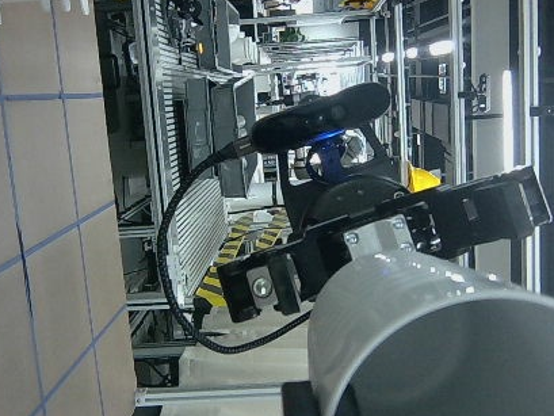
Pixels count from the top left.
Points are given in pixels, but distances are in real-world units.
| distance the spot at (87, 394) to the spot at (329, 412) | 45.6 in. |
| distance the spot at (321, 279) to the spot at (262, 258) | 1.2 in. |
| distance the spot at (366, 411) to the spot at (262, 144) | 7.0 in. |
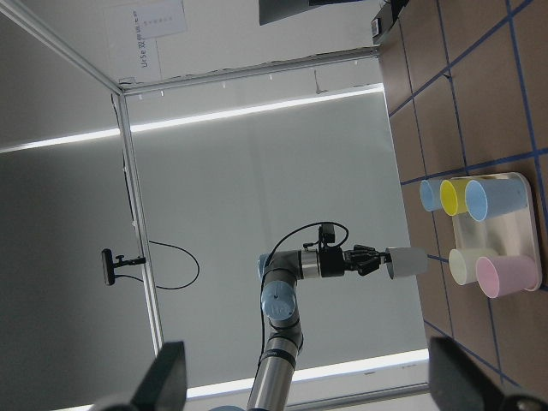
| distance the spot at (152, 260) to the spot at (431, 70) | 42.3 in. |
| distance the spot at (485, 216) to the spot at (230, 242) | 70.7 in. |
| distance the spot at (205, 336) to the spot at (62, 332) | 35.7 in. |
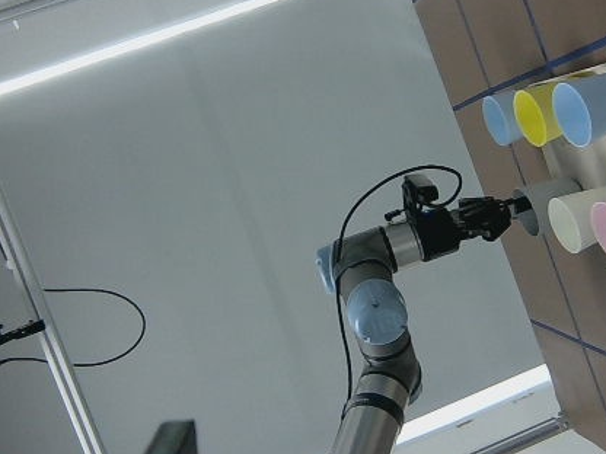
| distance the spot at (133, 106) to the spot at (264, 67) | 18.9 in. |
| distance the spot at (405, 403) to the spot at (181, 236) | 63.8 in. |
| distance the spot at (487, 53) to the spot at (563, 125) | 14.8 in. |
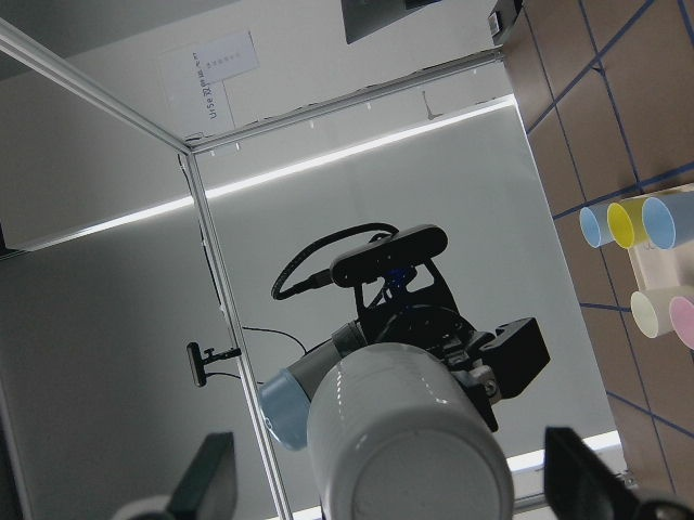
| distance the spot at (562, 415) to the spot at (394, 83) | 69.6 in. |
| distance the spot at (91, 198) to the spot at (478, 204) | 77.9 in. |
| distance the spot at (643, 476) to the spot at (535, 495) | 10.9 in. |
